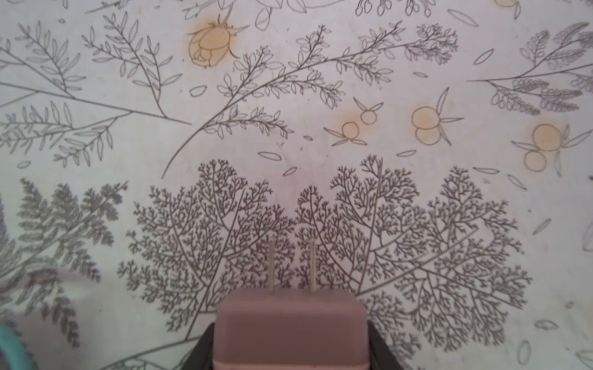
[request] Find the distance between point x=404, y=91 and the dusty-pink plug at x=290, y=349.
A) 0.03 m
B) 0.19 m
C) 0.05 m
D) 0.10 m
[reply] D) 0.10 m
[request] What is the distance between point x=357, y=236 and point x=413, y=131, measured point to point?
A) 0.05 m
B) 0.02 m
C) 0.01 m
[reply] A) 0.05 m
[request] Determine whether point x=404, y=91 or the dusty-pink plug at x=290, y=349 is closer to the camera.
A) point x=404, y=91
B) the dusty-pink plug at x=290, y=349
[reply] B) the dusty-pink plug at x=290, y=349
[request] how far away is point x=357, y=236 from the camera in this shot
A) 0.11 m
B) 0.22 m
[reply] A) 0.11 m
